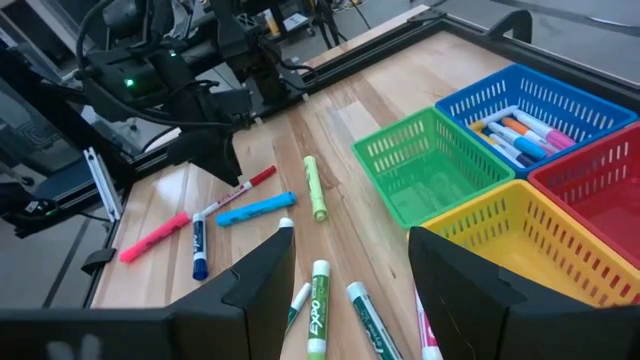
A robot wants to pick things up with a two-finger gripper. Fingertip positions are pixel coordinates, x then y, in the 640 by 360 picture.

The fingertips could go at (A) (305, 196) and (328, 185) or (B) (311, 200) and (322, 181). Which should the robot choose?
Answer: A

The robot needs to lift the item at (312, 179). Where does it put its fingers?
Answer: [[303, 193], [328, 183]]

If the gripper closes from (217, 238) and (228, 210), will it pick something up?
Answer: No

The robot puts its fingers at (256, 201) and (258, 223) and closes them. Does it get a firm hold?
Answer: Yes

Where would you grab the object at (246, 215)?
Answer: [[253, 228], [261, 197]]

